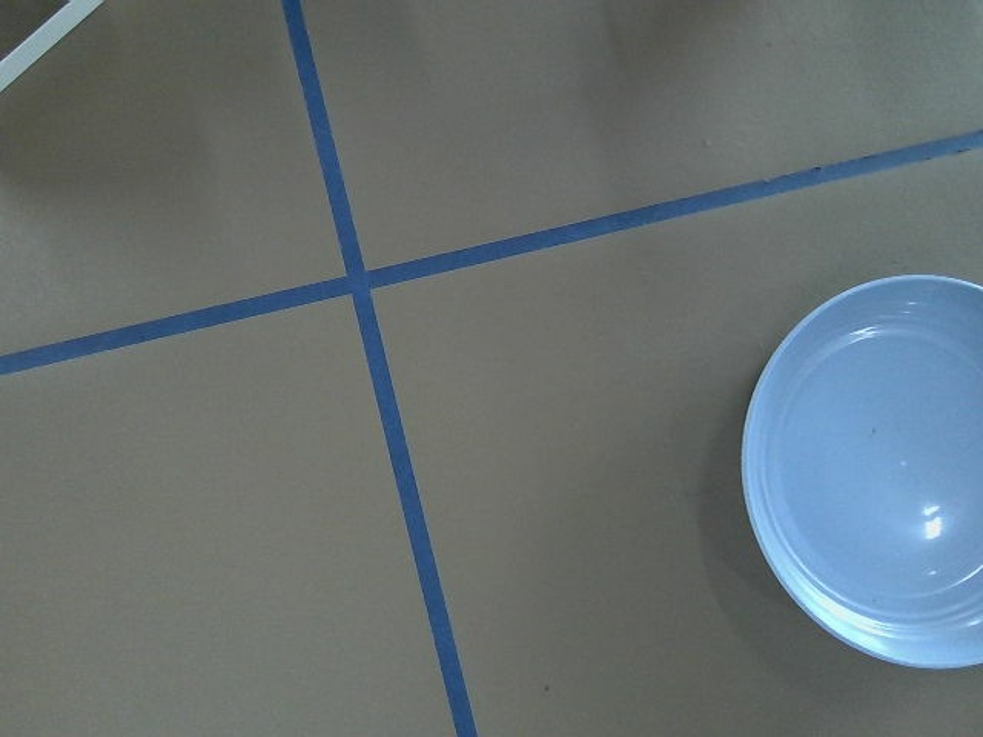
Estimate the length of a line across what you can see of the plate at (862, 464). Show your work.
True span ≈ 18.7 cm
Edge pixels: (862, 284), (862, 650)
Span in the image = 650 - 284 = 366 px
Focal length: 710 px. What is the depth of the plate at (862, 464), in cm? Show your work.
Distance = focal length × true span / span in the image = 710 × 18.7 / 366 = 36.3 cm
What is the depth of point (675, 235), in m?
0.392
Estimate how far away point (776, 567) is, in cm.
35.6
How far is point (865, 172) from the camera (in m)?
0.404
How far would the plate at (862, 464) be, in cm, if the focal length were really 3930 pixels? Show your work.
Distance = focal length × true span / span in the image = 3930 × 18.7 / 366 = 200.8 cm
